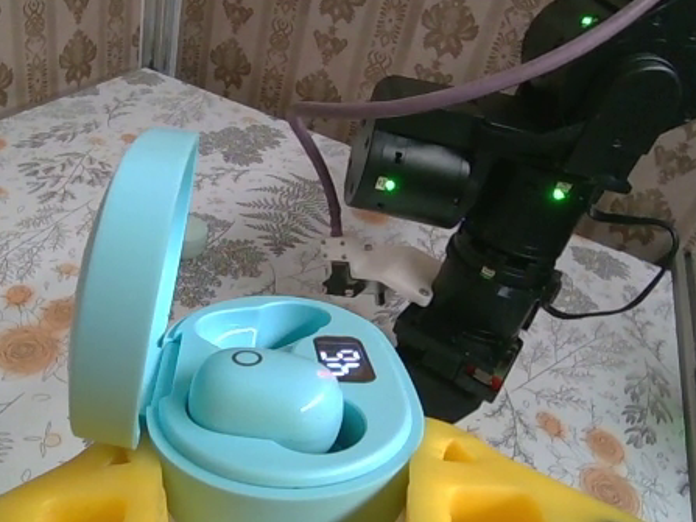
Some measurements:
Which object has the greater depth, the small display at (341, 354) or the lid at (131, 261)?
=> It's the small display.
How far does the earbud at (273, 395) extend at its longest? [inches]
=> It comes to about 0.8 inches.
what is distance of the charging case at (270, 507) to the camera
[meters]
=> I'd say 0.070 meters.
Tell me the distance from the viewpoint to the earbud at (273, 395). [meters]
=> The depth is 0.077 meters.
